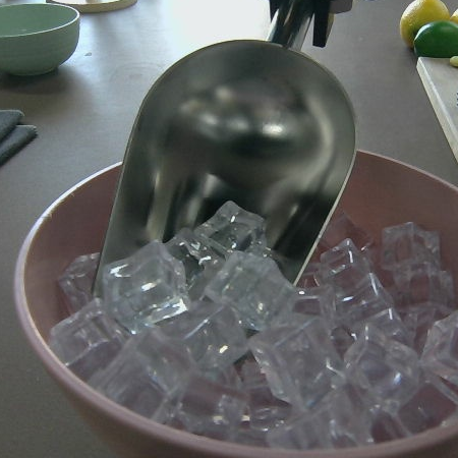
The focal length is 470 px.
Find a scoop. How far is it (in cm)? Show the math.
Position in the image: (246, 122)
Endpoints: (142, 106), (353, 157)
Apparent size = sqrt((353 - 142)^2 + (157 - 106)^2) = 217 px
Actual size ≈ 9.9 cm
Depth = focal length * actual size / apparent size = 470 * 9.9 / 217 = 21.4 cm
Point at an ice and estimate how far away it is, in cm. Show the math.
Position in the image: (142, 285)
Endpoints: (106, 307), (183, 268)
Apparent size = sqrt((183 - 106)^2 + (307 - 268)^2) = 86 px
Actual size ≈ 3.4 cm
Depth = focal length * actual size / apparent size = 470 * 3.4 / 86 = 18.6 cm
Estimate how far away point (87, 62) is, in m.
0.599
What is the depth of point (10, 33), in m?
0.591
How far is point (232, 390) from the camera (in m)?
0.165
